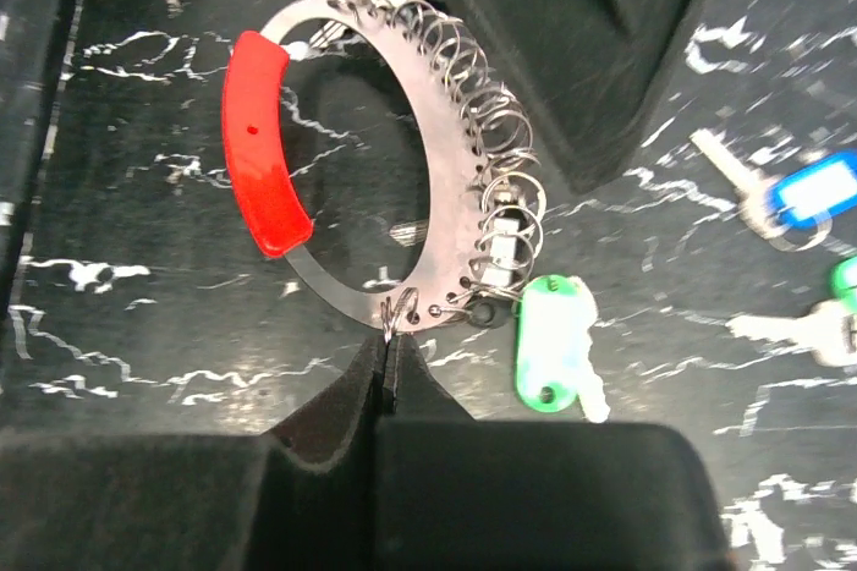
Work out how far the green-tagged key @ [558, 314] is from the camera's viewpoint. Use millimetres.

193 millimetres.

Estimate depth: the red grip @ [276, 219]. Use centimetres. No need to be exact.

16 centimetres.

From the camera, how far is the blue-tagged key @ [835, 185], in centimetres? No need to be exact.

21 centimetres.

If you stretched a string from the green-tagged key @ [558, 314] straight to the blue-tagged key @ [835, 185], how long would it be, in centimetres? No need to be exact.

13 centimetres.

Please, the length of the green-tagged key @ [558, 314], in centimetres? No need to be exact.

5 centimetres.

